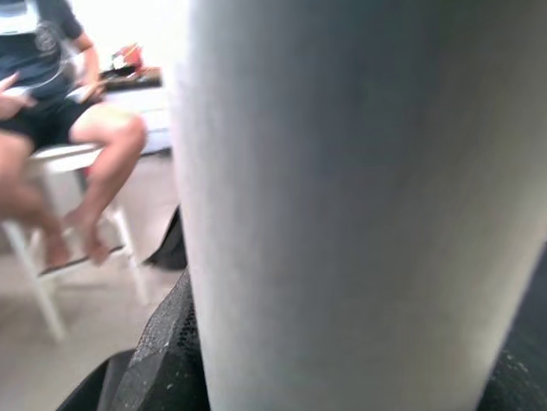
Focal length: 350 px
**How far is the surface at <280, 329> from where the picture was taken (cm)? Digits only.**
5.9

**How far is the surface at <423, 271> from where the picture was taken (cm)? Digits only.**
5.2

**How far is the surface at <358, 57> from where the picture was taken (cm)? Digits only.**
4.2

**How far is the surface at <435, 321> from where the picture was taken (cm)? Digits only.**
5.6

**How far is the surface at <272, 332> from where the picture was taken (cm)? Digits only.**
5.9

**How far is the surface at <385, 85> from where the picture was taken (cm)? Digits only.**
4.3

